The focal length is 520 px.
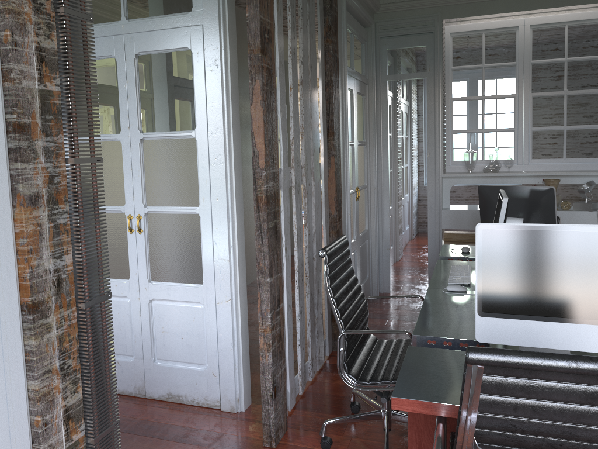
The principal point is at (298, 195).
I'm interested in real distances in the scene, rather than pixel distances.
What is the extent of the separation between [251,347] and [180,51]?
2.25 m

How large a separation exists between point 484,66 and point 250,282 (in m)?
3.36

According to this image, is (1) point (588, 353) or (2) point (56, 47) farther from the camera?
(1) point (588, 353)

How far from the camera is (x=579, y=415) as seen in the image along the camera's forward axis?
1.19 m

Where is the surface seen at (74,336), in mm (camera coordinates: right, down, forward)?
(-619, 388, 1426)

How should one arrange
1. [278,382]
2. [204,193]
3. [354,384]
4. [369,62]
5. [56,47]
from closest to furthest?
[56,47]
[354,384]
[278,382]
[204,193]
[369,62]

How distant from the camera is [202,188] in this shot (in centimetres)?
290

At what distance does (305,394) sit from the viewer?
3.16m

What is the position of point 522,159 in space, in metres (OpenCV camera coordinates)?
(2.19, -0.35, 5.06)

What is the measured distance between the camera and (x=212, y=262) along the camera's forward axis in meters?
2.93

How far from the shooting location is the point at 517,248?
179 cm

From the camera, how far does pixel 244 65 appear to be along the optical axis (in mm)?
5687

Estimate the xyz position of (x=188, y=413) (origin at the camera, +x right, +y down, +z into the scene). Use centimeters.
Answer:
(-63, 125, 298)

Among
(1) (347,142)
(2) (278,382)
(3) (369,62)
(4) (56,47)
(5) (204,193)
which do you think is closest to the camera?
(4) (56,47)

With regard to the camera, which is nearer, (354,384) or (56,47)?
(56,47)

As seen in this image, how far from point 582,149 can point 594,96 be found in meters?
0.50

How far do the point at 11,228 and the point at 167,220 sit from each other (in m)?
1.77

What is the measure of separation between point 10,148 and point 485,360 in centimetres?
124

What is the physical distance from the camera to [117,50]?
9.83ft

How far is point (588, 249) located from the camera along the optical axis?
5.64 feet

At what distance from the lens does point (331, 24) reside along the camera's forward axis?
11.8 feet

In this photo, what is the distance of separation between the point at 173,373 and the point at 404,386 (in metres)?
1.86

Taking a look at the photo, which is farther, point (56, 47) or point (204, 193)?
point (204, 193)
